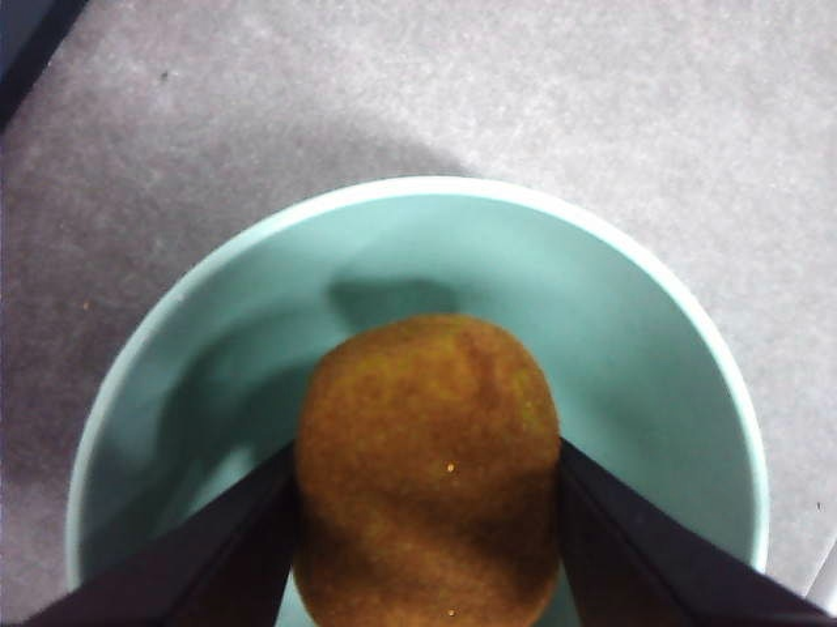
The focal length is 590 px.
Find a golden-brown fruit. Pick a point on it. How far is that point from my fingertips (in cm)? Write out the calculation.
Where the fingertips would meet: at (433, 456), depth ≈ 12.3 cm
Golden-brown fruit: at (428, 443), depth ≈ 9.9 cm
Ahead = object depth - fingertip depth = 9.9 - 12.3 = -2.4 cm
Right of the fingertips ≈ -0.1 cm
Down from the fingertips ≈ -0.8 cm
Distance = √(ahead² + right² + down²) = √((-2.4)² + (-0.1)² + (-0.8)²) = 2.5 cm
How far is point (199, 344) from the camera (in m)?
0.112
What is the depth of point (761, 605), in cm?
6.8
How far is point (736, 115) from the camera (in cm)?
16.8
